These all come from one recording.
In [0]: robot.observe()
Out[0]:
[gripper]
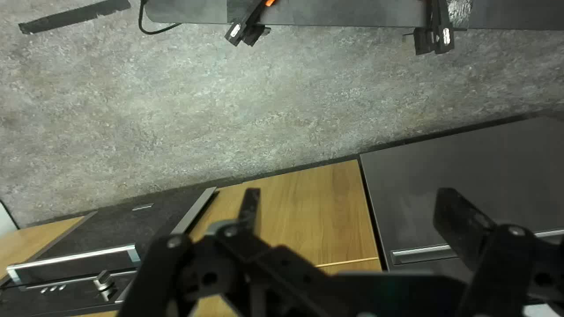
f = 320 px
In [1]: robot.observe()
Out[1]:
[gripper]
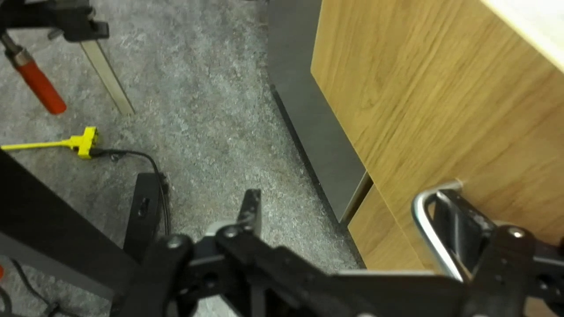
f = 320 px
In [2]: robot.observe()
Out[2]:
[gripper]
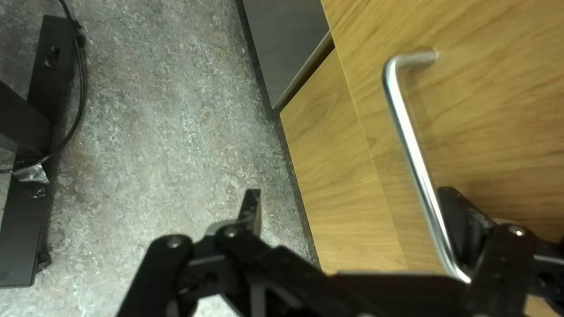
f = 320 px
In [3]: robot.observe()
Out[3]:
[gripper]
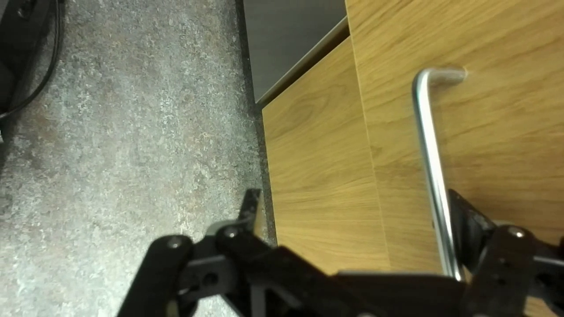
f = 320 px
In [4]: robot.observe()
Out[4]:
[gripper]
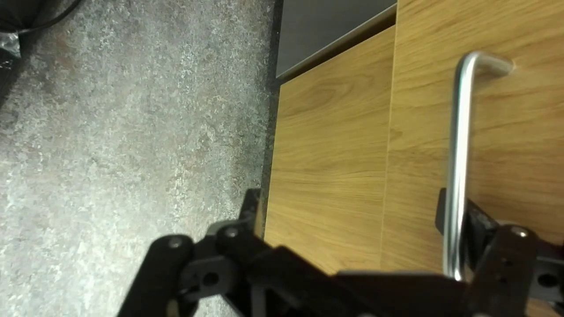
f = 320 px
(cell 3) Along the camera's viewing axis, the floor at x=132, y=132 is 80 cm out.
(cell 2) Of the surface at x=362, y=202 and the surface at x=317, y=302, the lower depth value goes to the surface at x=317, y=302.
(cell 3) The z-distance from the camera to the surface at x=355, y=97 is 49 cm.
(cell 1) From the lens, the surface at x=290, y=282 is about 8 cm away.
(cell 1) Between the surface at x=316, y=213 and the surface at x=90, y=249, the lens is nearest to the surface at x=90, y=249.
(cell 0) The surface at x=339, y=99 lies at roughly 123 cm from the camera.
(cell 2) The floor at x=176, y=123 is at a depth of 87 cm.
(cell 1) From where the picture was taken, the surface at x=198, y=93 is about 121 cm away.
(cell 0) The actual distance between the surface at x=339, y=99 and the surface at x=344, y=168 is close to 28 cm.
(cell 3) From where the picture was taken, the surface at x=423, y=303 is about 8 cm away.
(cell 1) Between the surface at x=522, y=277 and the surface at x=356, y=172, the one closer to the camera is the surface at x=522, y=277.
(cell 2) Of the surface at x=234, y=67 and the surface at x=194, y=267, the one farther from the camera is the surface at x=234, y=67.
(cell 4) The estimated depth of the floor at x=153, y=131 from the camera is 80 cm.
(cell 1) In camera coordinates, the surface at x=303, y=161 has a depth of 108 cm.
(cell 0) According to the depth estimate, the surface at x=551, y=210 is 61 cm from the camera.
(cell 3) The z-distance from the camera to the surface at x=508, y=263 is 9 cm.
